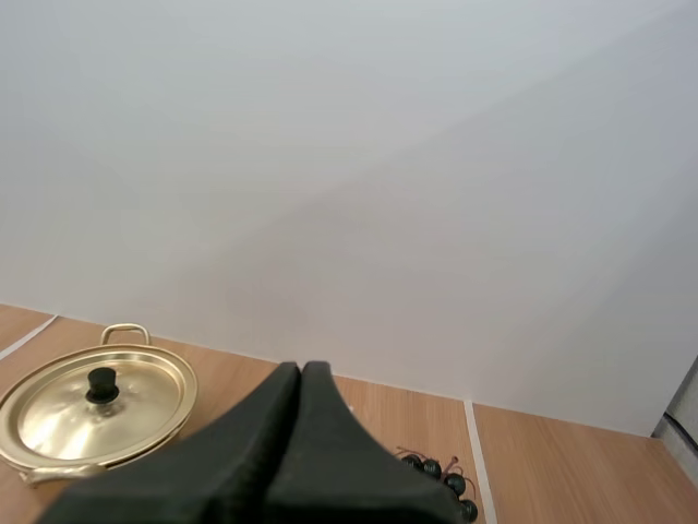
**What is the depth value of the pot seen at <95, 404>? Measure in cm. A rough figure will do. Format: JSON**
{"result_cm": 39}

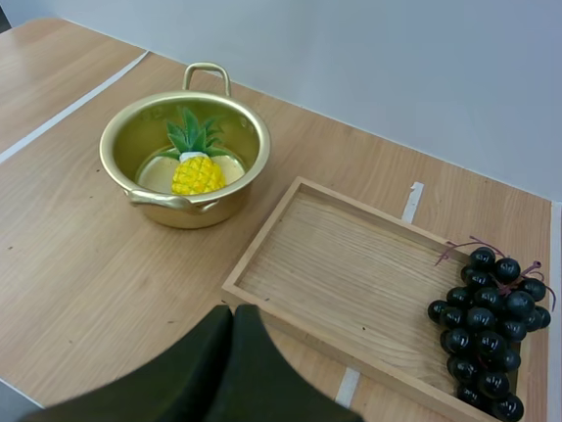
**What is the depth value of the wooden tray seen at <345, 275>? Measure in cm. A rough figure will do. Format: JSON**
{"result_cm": 37}

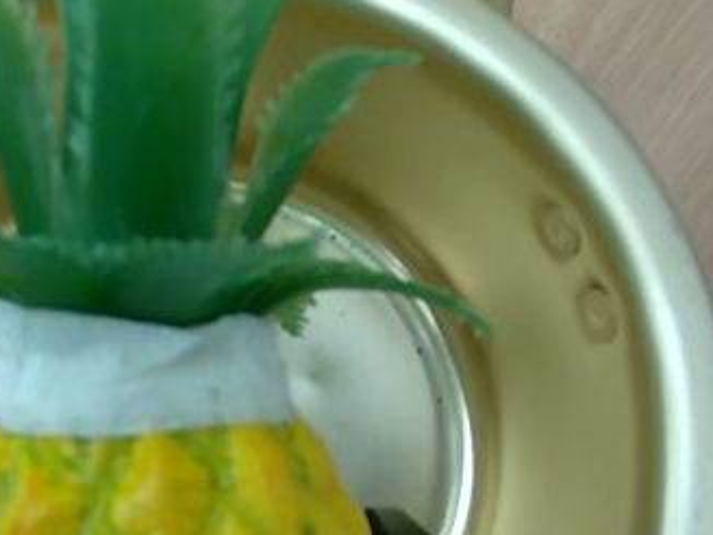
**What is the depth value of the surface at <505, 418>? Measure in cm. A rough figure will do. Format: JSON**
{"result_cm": 17}

